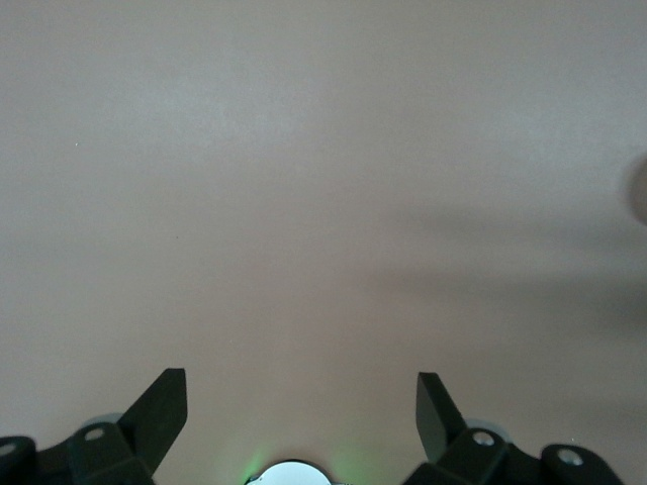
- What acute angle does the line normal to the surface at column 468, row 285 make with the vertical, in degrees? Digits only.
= 0
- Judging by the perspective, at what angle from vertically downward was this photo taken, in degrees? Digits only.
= 12
